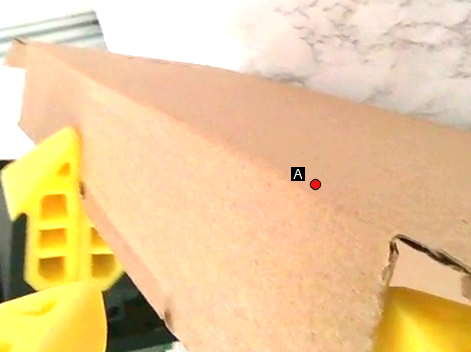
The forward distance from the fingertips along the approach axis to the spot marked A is 0.012 m.
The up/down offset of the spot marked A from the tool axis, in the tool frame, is 0.019 m up.
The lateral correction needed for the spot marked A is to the right.
